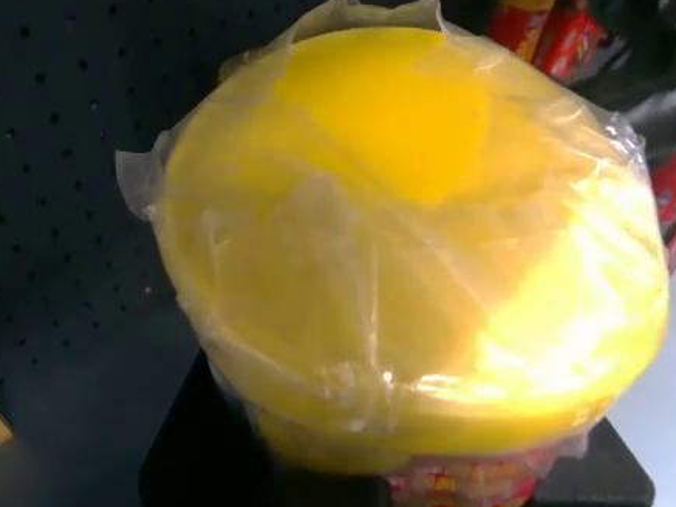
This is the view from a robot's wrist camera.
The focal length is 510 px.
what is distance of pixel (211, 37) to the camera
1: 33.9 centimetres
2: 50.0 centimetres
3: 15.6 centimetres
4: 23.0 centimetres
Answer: 1
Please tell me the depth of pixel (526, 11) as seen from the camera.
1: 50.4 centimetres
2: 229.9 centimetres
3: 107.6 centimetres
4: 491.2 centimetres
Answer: 1
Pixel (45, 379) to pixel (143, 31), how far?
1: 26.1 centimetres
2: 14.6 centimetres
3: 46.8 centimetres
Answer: 1
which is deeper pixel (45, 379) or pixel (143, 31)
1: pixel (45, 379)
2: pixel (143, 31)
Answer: 1
